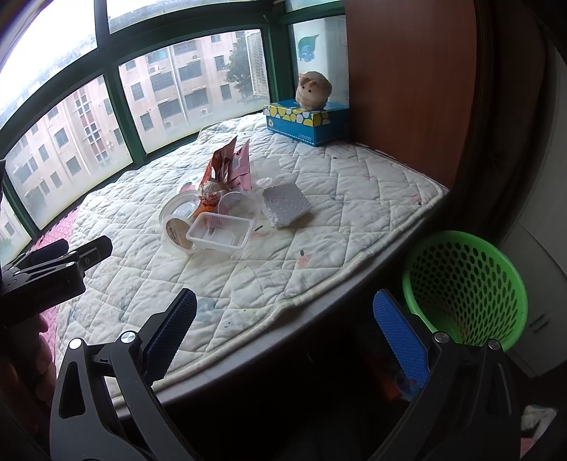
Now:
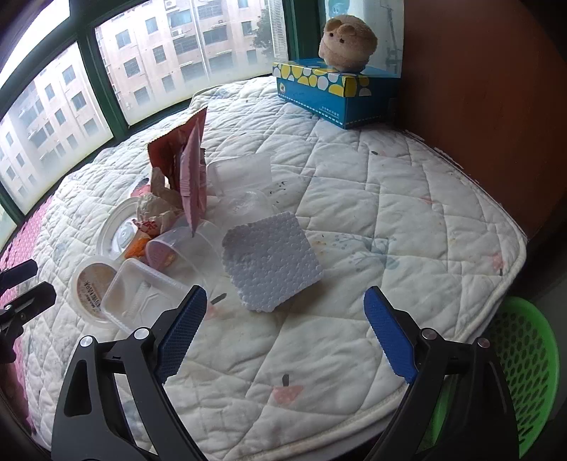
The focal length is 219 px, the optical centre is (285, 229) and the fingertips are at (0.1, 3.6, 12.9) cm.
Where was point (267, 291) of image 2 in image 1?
[287, 213]
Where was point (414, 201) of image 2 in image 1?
[358, 178]
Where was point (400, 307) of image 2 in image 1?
[354, 219]
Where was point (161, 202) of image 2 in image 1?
[217, 185]
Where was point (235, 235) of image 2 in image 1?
[268, 191]
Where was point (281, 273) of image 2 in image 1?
[292, 205]
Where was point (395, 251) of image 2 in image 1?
[348, 199]
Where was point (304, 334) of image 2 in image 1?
[307, 233]
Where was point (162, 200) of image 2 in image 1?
[218, 185]
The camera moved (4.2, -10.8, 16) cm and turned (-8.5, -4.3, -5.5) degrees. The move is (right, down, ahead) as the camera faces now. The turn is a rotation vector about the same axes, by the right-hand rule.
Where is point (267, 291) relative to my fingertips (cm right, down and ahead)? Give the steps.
Match in image 1: (287, 213)
Lens distortion: small
Corrected for the turn = (287, 213) rotated by (8.5, 4.3, 5.5) degrees = (307, 181)
Disparity in y = 181 − 291 = -110 px
Pixels from centre = 181 − 229 = -48 px
Depth = (focal length × move down − pixels from centre × move ahead) ÷ disparity = (219 × (-10.8) − (-48) × 16) ÷ (-110) = (-2365.2 − (-768)) ÷ (-110) = -1597.2 ÷ (-110) = 14.5 cm
Right of the camera = (x − centre x) × depth ÷ focal length = (267 − 285) × 14.5 ÷ 219 = -1.2 cm
Down from the camera = (y − centre y) × depth ÷ focal length = (291 − 229) × 14.5 ÷ 219 = 4.1 cm
From the fingertips = (right, down, depth) − fingertips = (-1.2, 4.1, 14.5) − (0.1, 3.6, 12.9) = (-1.3, 0.5, 1.6) cm
Between the fingers? maybe
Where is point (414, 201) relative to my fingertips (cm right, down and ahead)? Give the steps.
Match in image 1: (358, 178)
Lens distortion: noticeable, but triangulation still works here
Corrected for the turn = (358, 178) rotated by (8.5, 4.3, 5.5) degrees = (387, 149)
Disparity in y = 149 − 201 = -52 px
Pixels from centre = 149 − 229 = -80 px
Depth = (focal length × move down − pixels from centre × move ahead) ÷ disparity = (219 × (-10.8) − (-80) × 16) ÷ (-52) = (-2365.2 − (-1280)) ÷ (-52) = -1085.2 ÷ (-52) = 20.9 cm
Right of the camera ≈ 14.1 cm
Down from the camera ≈ -3.0 cm
From the fingertips = (right, down, depth) − fingertips = (14.1, -3.0, 20.9) − (0.1, 3.6, 12.9) = (14.0, -6.6, 8.0) cm
Between the fingers? no
